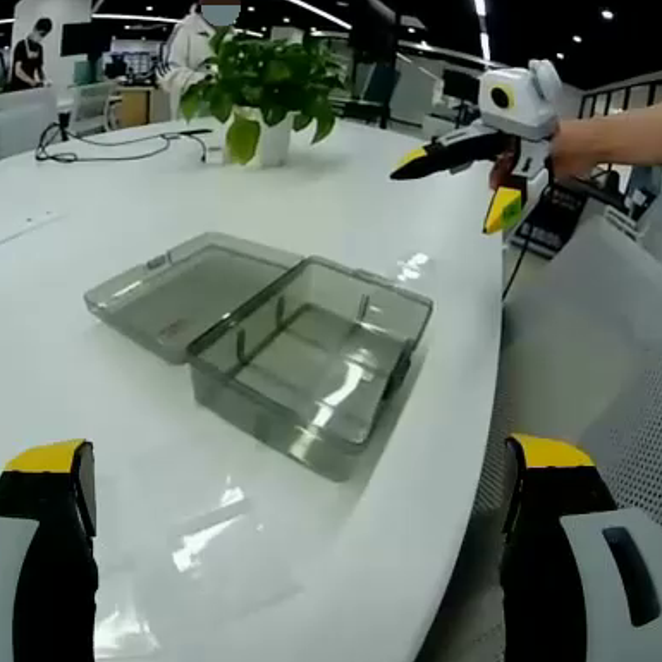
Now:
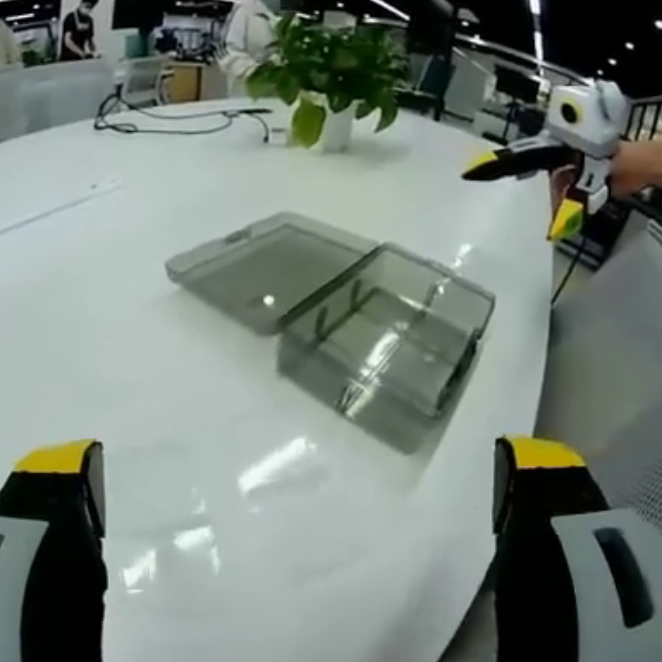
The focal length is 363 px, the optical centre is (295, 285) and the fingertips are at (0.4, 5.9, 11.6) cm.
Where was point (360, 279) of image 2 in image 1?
[284, 296]
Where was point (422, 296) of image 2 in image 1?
[354, 309]
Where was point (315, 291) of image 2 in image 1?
[231, 313]
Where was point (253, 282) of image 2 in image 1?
[172, 309]
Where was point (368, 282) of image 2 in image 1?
[294, 299]
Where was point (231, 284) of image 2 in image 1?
[150, 312]
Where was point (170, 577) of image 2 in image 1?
[109, 613]
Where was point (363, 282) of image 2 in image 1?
[288, 299]
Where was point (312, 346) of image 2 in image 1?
[229, 373]
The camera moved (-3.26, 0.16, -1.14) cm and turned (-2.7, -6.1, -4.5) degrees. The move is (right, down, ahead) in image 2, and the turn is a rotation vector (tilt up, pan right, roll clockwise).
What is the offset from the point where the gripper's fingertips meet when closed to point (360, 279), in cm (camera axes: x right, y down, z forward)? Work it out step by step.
Same point in image 1: (284, 296)
Lens distortion: small
Without the rotation = (284, 296) rotated by (2.7, 6.1, 4.5) degrees = (323, 280)
Shift in x = 323 - 360 = -37 px
Pixels from centre = 323 - 295 = 28 px
Depth = (focal length * move right - pixels from centre * move ahead) / shift = (363 * (-3.26) - 28 * (-1.14)) / (-37) = (-1183.38 - (-31.92)) / (-37) = -1151.46 / (-37) = 31.1 cm
Right of the camera = (x - centre x) * depth / focal length = (360 - 295) * 31.1 / 363 = 5.6 cm
Down from the camera = (y - centre y) * depth / focal length = (279 - 285) * 31.1 / 363 = -0.5 cm
From the fingertips = (right, down, depth) - fingertips = (5.6, -0.5, 31.1) - (0.4, 5.9, 11.6) = (5.2, -6.4, 19.5) cm
Between the fingers? no
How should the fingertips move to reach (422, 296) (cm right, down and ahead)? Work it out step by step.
Same point in image 1: (354, 309)
Lens distortion: too large to triangulate
Depth by eye ≈ 31.8 cm
Right of the camera ≈ 11.6 cm
Down from the camera ≈ 1.1 cm
From the fingertips = (right, down, depth) - fingertips = (11.6, 1.1, 31.8) - (0.4, 5.9, 11.6) = (11.2, -4.8, 20.2) cm
Between the fingers? no
